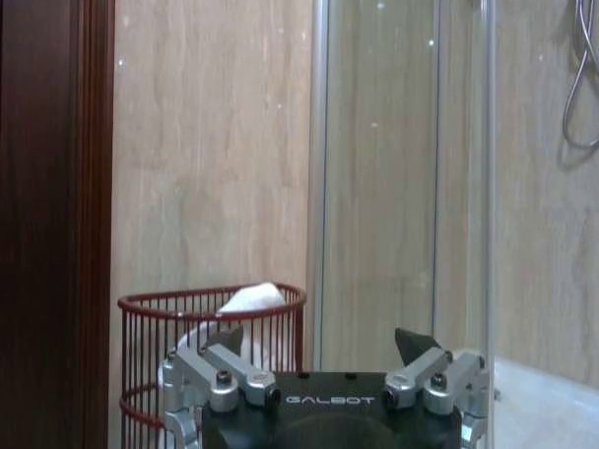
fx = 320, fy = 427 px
Prompt: Tell me the distance between the camera and the surface at (x=234, y=375). Use cm. Reply in plain English.
Response: I'd say 13.8 cm.

Prompt: What's the camera depth reading for the surface at (x=324, y=392), in cm? Reply in plain English.
Response: Looks like 12.9 cm.

Prompt: Does the surface at (x=574, y=220) lie beyond 200 cm of the camera? Answer yes or no.
Response: No.

Prompt: What's the depth to the surface at (x=558, y=274), in cm? Reply in plain English.
Response: Estimated at 116.2 cm.

